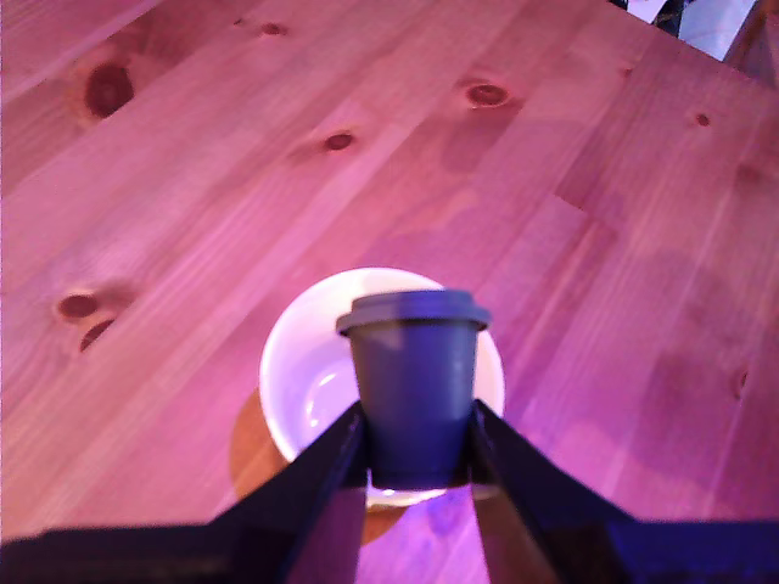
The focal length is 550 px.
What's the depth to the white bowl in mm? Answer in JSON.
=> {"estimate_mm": 211}
